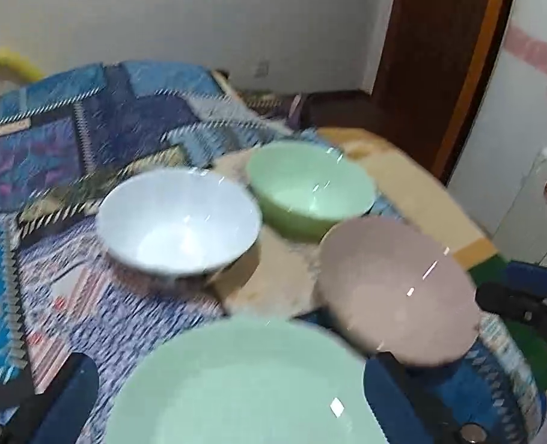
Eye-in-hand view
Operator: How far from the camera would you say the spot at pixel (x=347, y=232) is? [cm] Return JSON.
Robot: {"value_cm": 33.3}
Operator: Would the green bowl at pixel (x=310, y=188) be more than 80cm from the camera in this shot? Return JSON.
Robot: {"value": false}
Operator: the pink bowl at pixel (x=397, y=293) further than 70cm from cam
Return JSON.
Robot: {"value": false}
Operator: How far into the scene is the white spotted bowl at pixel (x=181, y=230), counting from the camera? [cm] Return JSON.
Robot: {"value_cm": 36.5}
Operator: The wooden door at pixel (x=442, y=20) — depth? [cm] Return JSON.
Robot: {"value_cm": 168.3}
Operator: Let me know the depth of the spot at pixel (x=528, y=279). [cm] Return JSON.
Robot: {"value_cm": 20.9}
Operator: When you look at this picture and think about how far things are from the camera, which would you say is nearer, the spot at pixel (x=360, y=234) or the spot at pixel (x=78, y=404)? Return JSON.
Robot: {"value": "spot at pixel (x=78, y=404)"}
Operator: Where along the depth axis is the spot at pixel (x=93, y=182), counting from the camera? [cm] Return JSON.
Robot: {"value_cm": 46.0}
